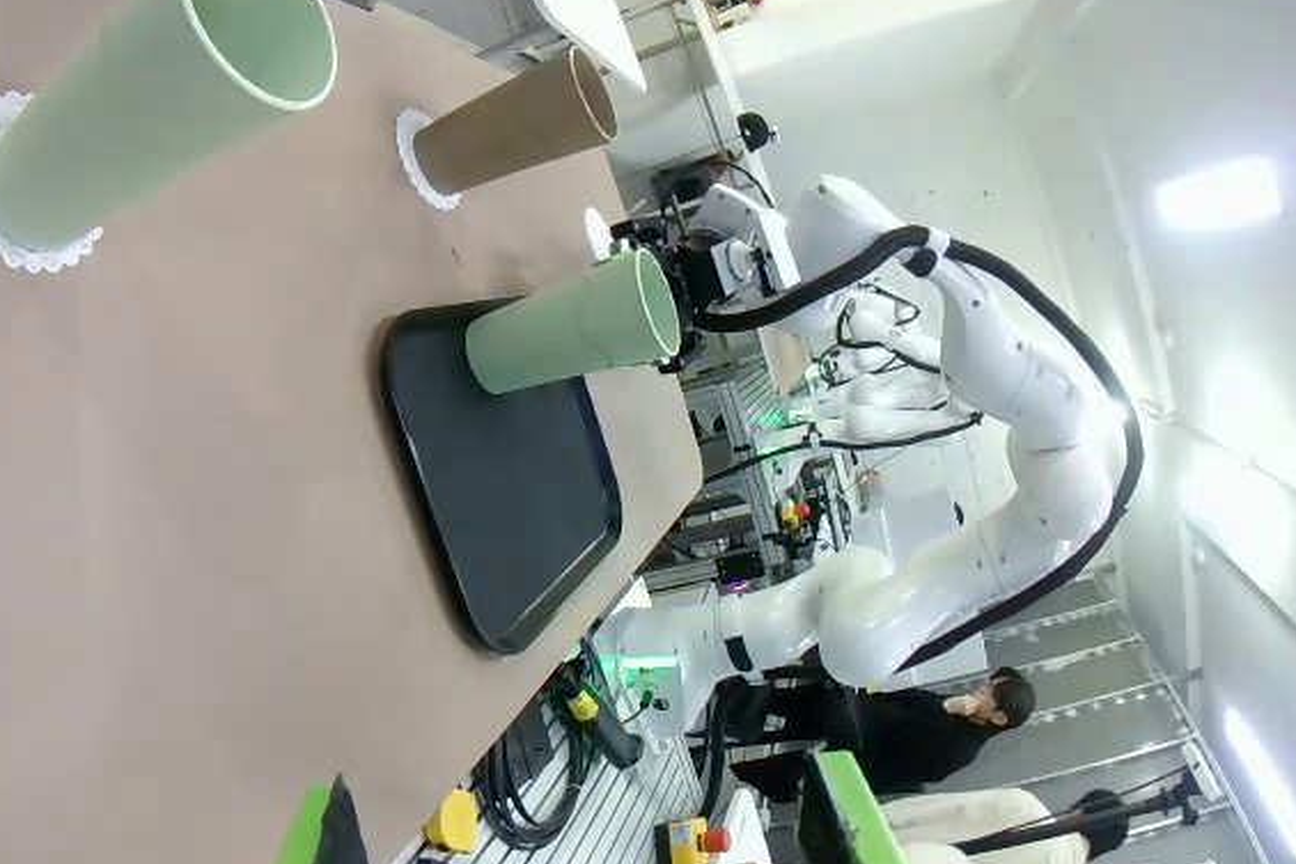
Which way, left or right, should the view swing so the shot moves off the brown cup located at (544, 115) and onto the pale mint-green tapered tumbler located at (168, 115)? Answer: left
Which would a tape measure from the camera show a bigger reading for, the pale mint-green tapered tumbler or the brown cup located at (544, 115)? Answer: the brown cup
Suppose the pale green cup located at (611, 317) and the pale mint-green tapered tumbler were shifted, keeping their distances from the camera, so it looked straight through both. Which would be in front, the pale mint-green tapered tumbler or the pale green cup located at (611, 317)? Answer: the pale mint-green tapered tumbler
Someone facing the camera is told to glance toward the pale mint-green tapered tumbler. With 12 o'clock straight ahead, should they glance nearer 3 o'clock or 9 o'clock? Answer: 3 o'clock
